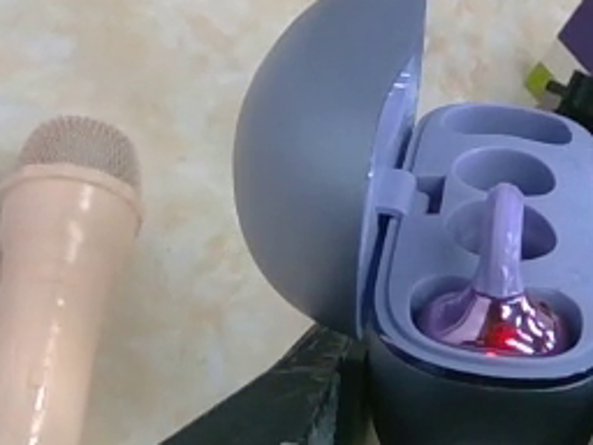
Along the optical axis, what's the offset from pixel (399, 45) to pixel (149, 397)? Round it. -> 25 centimetres
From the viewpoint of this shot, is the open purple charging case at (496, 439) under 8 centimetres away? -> no
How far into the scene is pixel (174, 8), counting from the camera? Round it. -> 49 centimetres
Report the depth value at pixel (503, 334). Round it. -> 10 centimetres
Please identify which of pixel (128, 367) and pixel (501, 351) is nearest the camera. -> pixel (501, 351)
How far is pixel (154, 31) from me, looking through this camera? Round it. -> 48 centimetres
